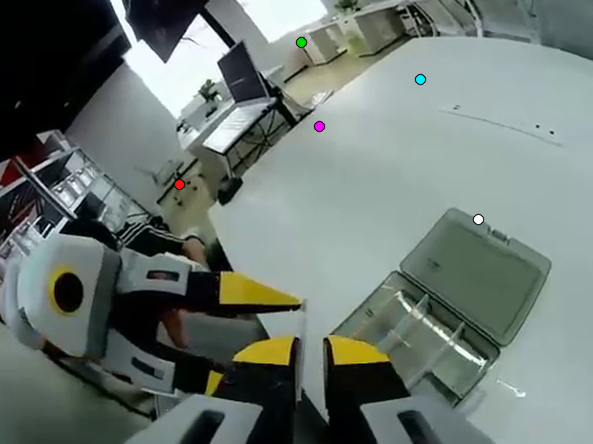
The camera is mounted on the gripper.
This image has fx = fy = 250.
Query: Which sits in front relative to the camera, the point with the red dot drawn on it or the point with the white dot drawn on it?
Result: point with the white dot drawn on it
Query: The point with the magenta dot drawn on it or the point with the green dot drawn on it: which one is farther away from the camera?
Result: point with the green dot drawn on it
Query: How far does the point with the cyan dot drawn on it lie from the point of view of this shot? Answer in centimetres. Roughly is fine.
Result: 59
